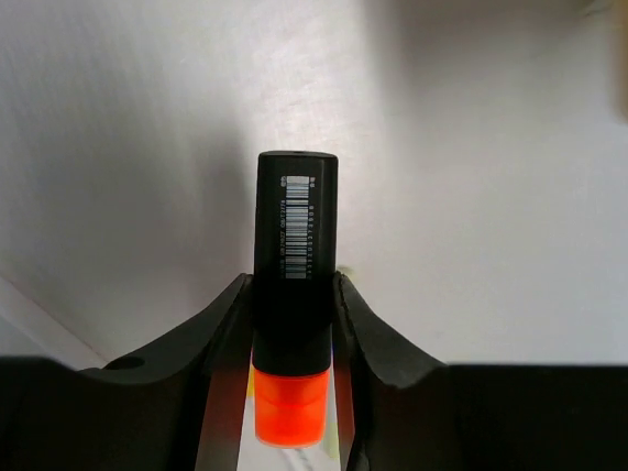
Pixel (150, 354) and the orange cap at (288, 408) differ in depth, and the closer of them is pixel (150, 354).
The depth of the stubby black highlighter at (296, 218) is 0.13 metres.
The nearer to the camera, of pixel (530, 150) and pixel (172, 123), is pixel (172, 123).
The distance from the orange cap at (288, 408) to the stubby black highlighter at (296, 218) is 0.06 metres.
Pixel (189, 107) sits 0.20 metres from the camera.
